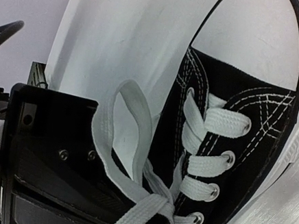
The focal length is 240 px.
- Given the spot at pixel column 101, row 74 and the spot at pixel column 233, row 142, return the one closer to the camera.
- The spot at pixel column 233, row 142
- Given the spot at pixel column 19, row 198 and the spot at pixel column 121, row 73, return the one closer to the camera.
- The spot at pixel column 19, row 198
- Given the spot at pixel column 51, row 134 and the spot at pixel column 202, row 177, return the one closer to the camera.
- The spot at pixel column 202, row 177
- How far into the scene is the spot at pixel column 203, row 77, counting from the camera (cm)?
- 11.4cm
